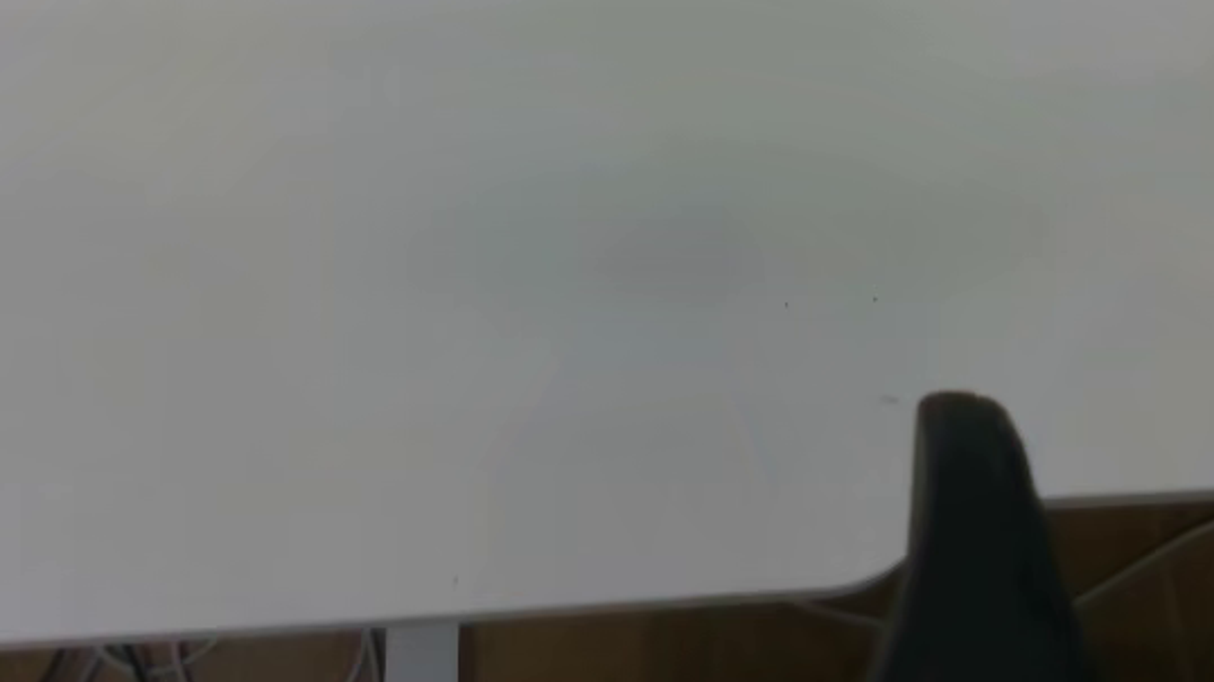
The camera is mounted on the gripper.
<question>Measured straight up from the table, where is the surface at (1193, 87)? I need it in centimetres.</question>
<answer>It's 0.0cm up.</answer>
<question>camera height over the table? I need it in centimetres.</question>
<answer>The camera is at 46.2cm.</answer>
